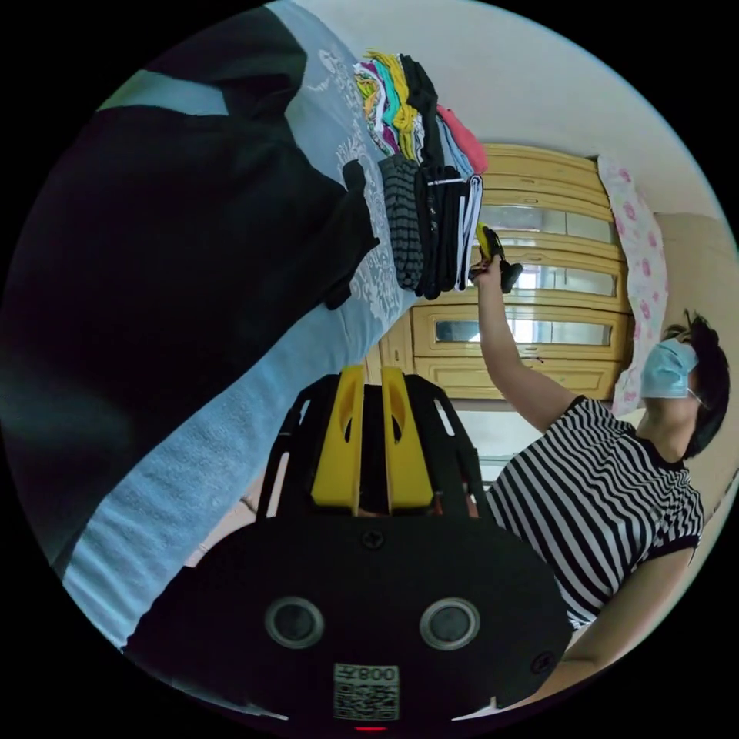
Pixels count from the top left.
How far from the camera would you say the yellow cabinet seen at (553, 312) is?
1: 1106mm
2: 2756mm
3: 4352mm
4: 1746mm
1
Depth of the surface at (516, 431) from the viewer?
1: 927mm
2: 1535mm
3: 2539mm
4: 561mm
2
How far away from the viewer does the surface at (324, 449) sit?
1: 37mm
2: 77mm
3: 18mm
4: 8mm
2
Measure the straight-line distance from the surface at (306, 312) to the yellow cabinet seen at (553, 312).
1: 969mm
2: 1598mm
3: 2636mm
2
